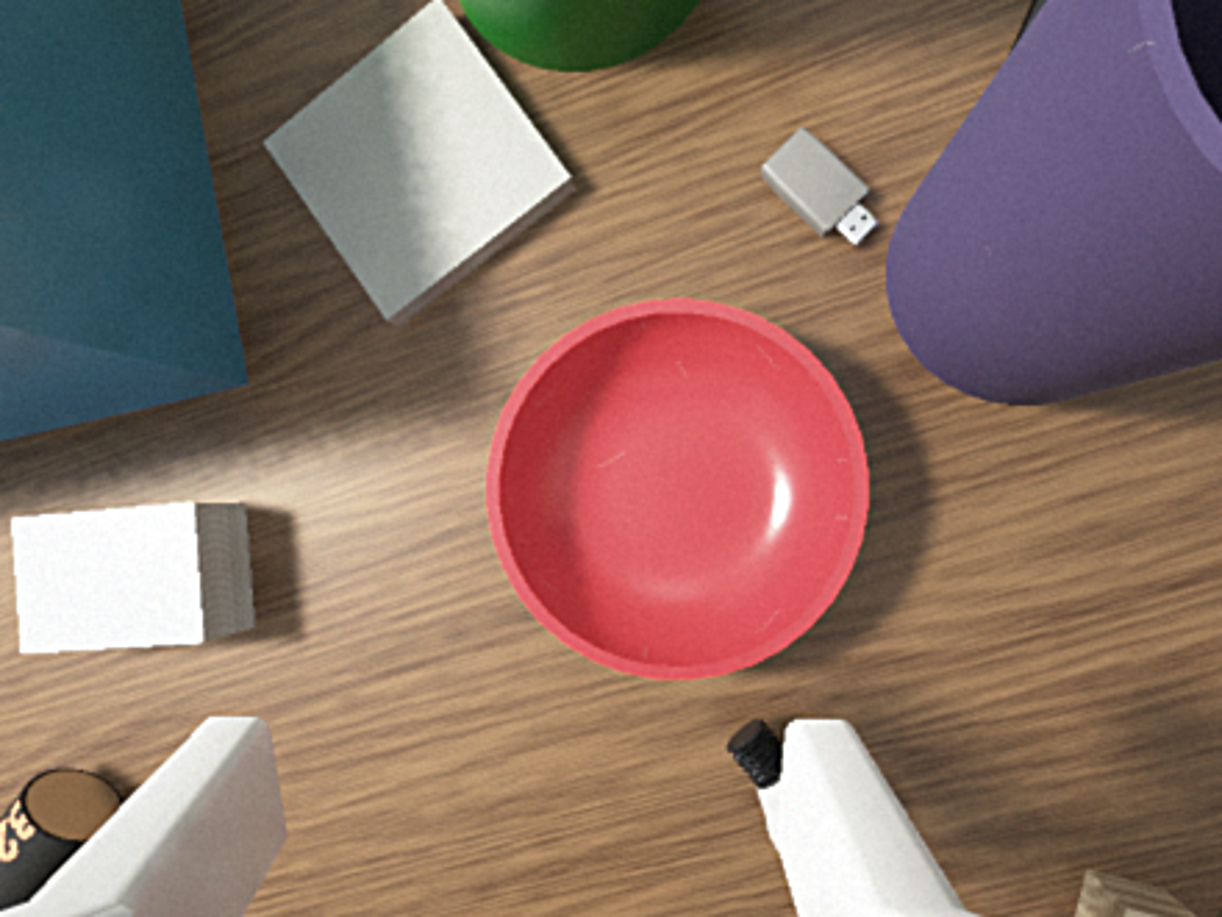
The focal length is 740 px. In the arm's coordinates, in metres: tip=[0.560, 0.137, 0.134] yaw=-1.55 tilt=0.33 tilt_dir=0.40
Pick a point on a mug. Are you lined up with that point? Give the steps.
Mug: at (1126, 187)
Going straight down, the gripper lands at: (609, 654)
Gap right in the picture ≈ 0.071 m
Gap up in the picture ≈ 0.074 m
Picture right, in the arm's axes = (cos(yaw), sin(yaw)) = (cos(-1.55), sin(-1.55)) = (0.021, -1.000)
Picture up, in the arm's axes = (-sin(yaw), cos(yaw)) = (1.000, 0.021)
Move = gap right · picture right + gap up · picture up = 0.071 · (0.021, -1.000) + 0.074 · (1.000, 0.021) = (0.075, -0.069) m
Goal = tip + move = (0.560, 0.137) + (0.075, -0.069) = (0.635, 0.068) m
Distance to move = √(0.075² + (-0.069)²) = 0.102 m
Lined up (within 0.02 m)? 0.102 ≥ 0.02, so no
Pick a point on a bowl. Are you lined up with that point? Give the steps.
Bowl: at (676, 490)
Going straight down, the gripper lands at: (609, 654)
Gap right in the picture ≈ 0.014 m
Gap up in the picture ≈ 0.038 m
Picture right, in the arm's axes = (cos(yaw), sin(yaw)) = (cos(-1.55), sin(-1.55)) = (0.021, -1.000)
Picture up, in the arm's axes = (-sin(yaw), cos(yaw)) = (1.000, 0.021)
Move = gap right · picture right + gap up · picture up = 0.014 · (0.021, -1.000) + 0.038 · (1.000, 0.021) = (0.038, -0.013) m
Goal = tip + move = (0.560, 0.137) + (0.038, -0.013) = (0.598, 0.124) m
Distance to move = √(0.038² + (-0.013)²) = 0.040 m
Lined up (within 0.02 m)? 0.040 ≥ 0.02, so no
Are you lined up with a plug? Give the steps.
Plug: at (820, 187)
Going straight down, the gripper lands at: (609, 654)
Gap right in the picture ≈ 0.048 m
Gap up in the picture ≈ 0.111 m
Picture right, in the arm's axes = (cos(yaw), sin(yaw)) = (cos(-1.55), sin(-1.55)) = (0.021, -1.000)
Picture up, in the arm's axes = (-sin(yaw), cos(yaw)) = (1.000, 0.021)
Move = gap right · picture right + gap up · picture up = 0.048 · (0.021, -1.000) + 0.111 · (1.000, 0.021) = (0.112, -0.046) m
Goal = tip + move = (0.560, 0.137) + (0.112, -0.046) = (0.672, 0.091) m
Distance to move = √(0.112² + (-0.046)²) = 0.121 m
Lined up (within 0.02 m)? 0.121 ≥ 0.02, so no
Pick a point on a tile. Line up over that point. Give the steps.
Tile: at (417, 165)
Going straight down, the gripper lands at: (609, 654)
Gap right in the picture ≈ -0.052 m
Gap up in the picture ≈ 0.121 m
Picture right, in the arm's axes = (cos(yaw), sin(yaw)) = (cos(-1.55), sin(-1.55)) = (0.021, -1.000)
Picture up, in the arm's axes = (-sin(yaw), cos(yaw)) = (1.000, 0.021)
Move = gap right · picture right + gap up · picture up = -0.052 · (0.021, -1.000) + 0.121 · (1.000, 0.021) = (0.120, 0.055) m
Goal = tip + move = (0.560, 0.137) + (0.120, 0.055) = (0.680, 0.192) m
Distance to move = √(0.120² + 0.055²) = 0.132 m
Lined up already (within 0.02 m)? 0.132 ≥ 0.02, so no
